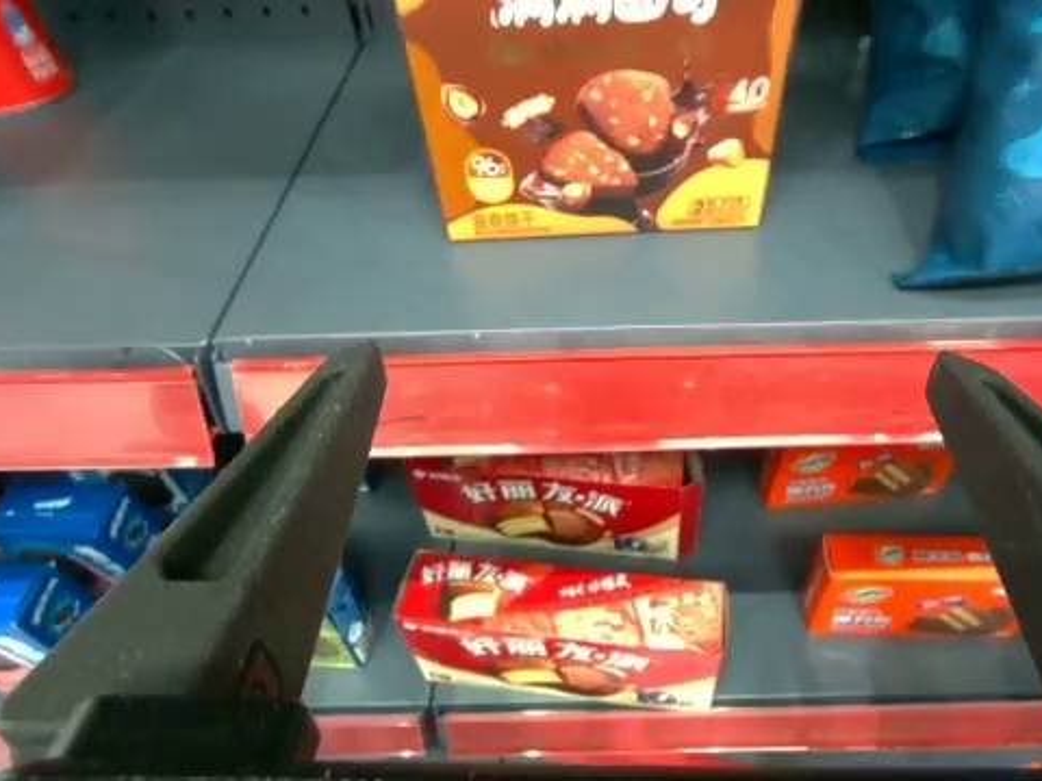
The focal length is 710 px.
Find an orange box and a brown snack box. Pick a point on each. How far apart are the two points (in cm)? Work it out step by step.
Orange box: at (897, 584), depth ≈ 53.5 cm
Brown snack box: at (530, 625), depth ≈ 49.6 cm
Difference in the image plane ≈ 27.3 cm
Depth difference = 53.5 - 49.6 = 3.9 cm
Straight-line distance = √(difference in the image plane² + depth difference²) = √(27.3² + 3.9²) = 27.6 cm
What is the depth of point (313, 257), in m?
0.298
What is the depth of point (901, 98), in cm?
34.0
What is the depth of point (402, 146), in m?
0.361
